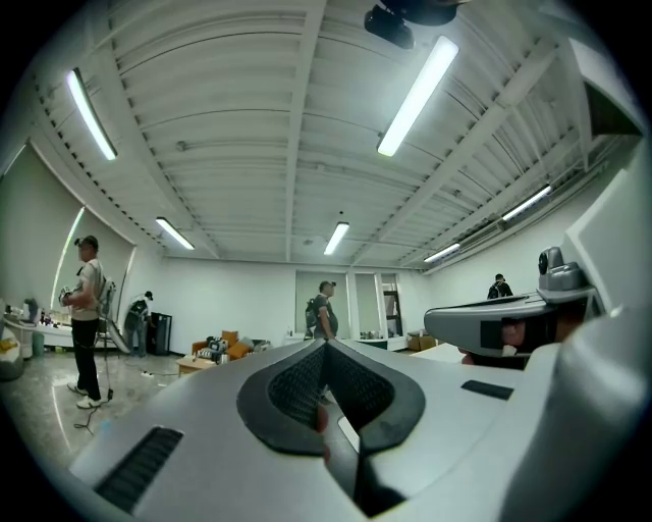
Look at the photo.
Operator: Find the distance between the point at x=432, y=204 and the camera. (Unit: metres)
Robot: 2.37
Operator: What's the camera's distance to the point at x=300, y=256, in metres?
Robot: 4.27
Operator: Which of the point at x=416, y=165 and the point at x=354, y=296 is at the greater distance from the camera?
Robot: point at x=354, y=296
